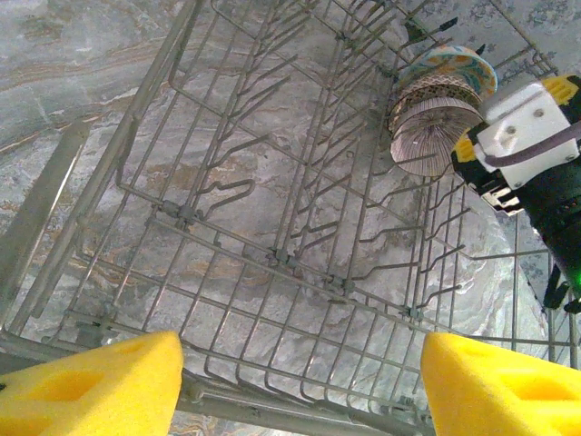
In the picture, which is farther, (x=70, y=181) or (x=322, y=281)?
(x=322, y=281)

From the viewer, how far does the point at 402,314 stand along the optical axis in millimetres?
459

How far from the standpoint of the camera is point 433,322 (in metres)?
0.476

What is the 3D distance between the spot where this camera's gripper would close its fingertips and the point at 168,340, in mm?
33

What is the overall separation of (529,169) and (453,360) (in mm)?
273

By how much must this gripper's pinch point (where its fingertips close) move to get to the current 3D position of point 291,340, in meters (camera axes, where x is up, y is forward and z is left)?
(-0.094, 0.286, 0.005)

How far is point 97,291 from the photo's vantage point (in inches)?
11.82

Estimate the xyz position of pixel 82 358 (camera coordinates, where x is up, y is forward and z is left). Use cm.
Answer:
(-2.9, 7.4, 4.5)

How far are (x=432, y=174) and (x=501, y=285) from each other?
0.847 feet

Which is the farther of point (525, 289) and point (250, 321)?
point (525, 289)

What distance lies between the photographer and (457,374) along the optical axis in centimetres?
7.3

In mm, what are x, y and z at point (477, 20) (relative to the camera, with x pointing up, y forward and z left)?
(320, 569, -296)

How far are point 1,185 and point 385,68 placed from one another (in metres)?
0.484

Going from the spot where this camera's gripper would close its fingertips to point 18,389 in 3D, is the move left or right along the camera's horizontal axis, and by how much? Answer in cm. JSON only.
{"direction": "left", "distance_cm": 5.1}

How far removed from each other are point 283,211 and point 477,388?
0.342 m

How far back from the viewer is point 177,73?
1.242 ft

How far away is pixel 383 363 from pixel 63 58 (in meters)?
0.466

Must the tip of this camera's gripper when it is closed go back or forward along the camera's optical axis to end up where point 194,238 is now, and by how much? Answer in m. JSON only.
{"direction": "forward", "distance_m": 0.243}

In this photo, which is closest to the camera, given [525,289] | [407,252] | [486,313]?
[407,252]

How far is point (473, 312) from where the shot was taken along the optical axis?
534 mm

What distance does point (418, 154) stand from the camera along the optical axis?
0.460 meters

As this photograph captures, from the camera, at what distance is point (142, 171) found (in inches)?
13.37

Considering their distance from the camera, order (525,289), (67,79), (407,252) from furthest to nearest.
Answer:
1. (525,289)
2. (407,252)
3. (67,79)

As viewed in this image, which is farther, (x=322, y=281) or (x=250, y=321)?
(x=322, y=281)

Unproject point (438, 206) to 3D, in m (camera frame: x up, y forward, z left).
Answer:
(0.018, 0.538, -0.217)

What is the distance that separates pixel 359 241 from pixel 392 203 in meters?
0.087

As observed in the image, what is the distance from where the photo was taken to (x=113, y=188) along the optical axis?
324 millimetres
